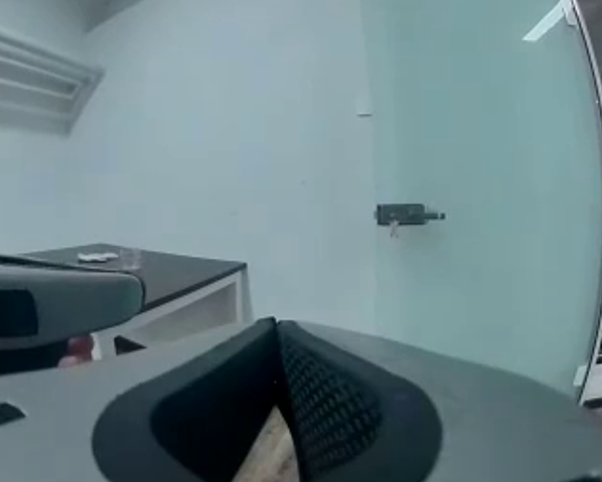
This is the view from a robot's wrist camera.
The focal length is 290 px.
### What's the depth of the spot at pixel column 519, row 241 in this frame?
1.03 m

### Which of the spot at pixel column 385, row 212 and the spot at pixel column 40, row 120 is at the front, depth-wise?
the spot at pixel column 385, row 212

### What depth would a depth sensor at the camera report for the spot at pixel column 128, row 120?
1.70 m

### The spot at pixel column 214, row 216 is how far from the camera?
1.57 m

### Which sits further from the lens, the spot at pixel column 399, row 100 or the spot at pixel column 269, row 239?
the spot at pixel column 269, row 239

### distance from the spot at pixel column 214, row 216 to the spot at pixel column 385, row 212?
0.93 m

